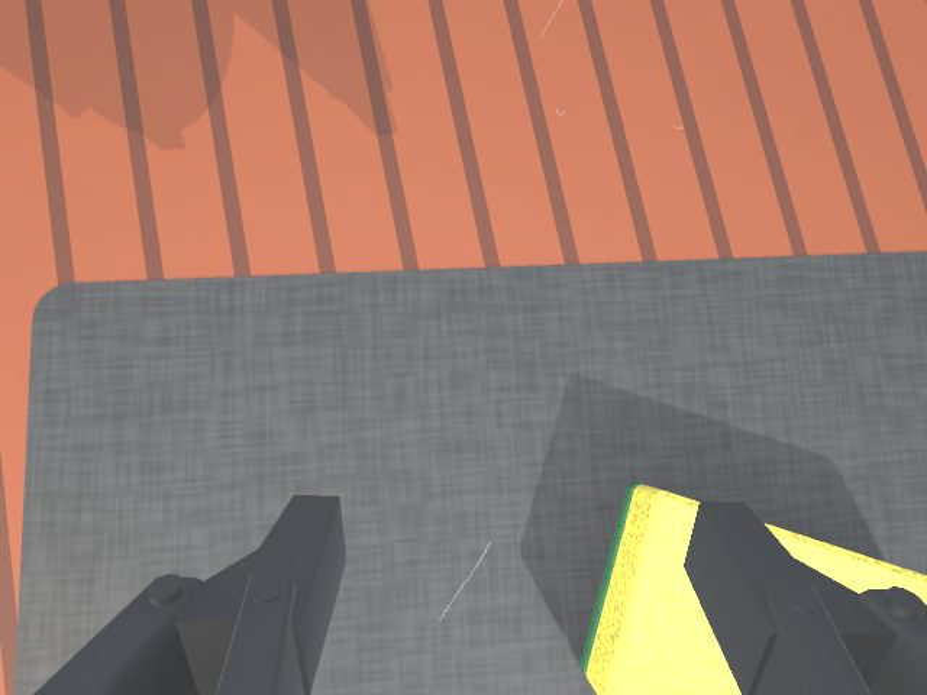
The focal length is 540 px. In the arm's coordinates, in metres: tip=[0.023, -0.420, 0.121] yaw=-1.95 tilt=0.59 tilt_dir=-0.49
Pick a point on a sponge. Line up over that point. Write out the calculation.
Sponge: at (662, 607)
Going straight down, the gripper lands at: (476, 482)
Error right in the image ≈ 0.054 m
Error up in the image ≈ -0.033 m
Image right, in the arm's axes = (cos(yaw), sin(yaw)) = (cos(-1.95), sin(-1.95)) = (-0.370, -0.929)
Image up, in the arm's axes = (-sin(yaw), cos(yaw)) = (0.929, -0.370)
Move = error right × image right + error up × image up = 0.054 × (-0.370, -0.929) + (-0.033) × (0.929, -0.370) = (-0.051, -0.038) m
Goal = tip + move = (0.023, -0.420) + (-0.051, -0.038) = (-0.028, -0.458) m
Length of the move = √((-0.051)² + (-0.038)²) = 0.064 m
Lined up before moving (within 0.02 m)? 0.064 ≥ 0.02, so no
